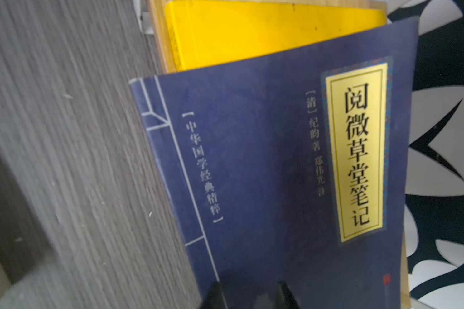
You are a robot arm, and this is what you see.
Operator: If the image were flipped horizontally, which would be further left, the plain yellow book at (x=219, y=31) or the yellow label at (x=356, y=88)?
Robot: the yellow label
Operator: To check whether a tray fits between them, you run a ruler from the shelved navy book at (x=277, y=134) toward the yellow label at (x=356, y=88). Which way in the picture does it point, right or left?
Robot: right
